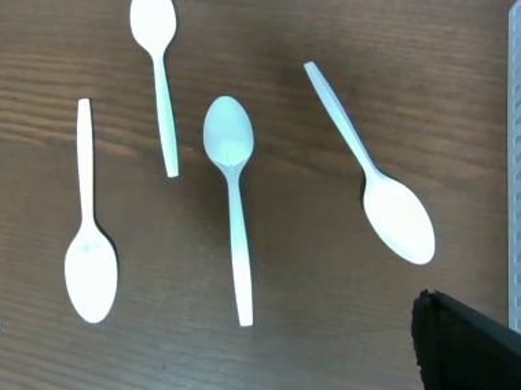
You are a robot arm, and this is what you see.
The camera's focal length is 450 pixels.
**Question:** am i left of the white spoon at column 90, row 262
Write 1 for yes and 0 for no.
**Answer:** 0

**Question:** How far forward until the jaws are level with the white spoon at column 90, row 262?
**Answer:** 7.1 inches.

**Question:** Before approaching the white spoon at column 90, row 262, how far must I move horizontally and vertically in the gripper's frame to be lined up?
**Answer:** Left: 3.0 inches / down: 5.3 inches.

